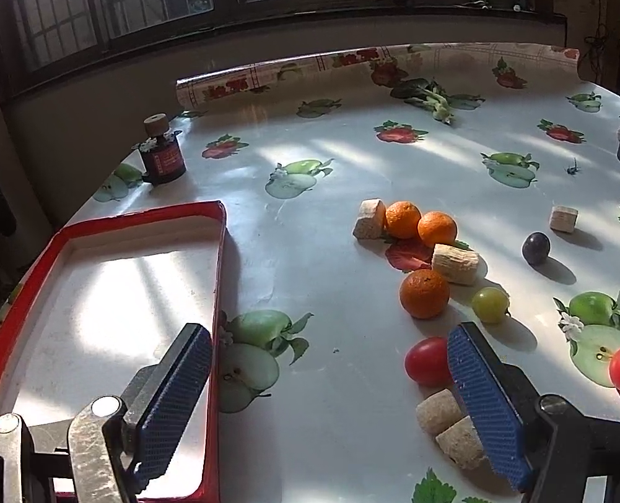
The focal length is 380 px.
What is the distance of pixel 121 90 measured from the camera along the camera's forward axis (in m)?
1.478

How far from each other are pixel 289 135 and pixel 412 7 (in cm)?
102.2

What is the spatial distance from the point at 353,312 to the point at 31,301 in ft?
1.002

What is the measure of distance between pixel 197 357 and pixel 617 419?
0.825 feet

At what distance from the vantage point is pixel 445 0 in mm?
1194

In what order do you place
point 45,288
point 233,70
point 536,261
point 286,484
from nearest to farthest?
point 286,484 → point 536,261 → point 45,288 → point 233,70

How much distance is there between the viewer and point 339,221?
1.242 feet

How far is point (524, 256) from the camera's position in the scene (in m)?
0.291

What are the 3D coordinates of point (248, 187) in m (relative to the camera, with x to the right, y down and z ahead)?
(-0.076, -0.078, 0.459)

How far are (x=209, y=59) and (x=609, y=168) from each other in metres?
1.453

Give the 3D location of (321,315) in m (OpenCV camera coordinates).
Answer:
(0.009, 0.049, 0.288)

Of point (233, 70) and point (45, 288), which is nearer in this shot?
point (45, 288)

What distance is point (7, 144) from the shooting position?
1.452 metres

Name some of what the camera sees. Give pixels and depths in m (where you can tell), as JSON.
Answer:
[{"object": "dark plum", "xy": [536, 248], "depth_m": 0.280}, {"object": "dark jar", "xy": [163, 158], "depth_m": 0.487}, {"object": "empty red-rimmed tray", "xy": [212, 264]}, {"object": "green grape", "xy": [491, 305], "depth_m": 0.245}]

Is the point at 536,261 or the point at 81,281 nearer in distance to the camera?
the point at 536,261

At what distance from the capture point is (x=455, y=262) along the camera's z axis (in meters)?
0.277

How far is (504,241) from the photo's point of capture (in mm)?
319

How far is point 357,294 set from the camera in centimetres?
30.1
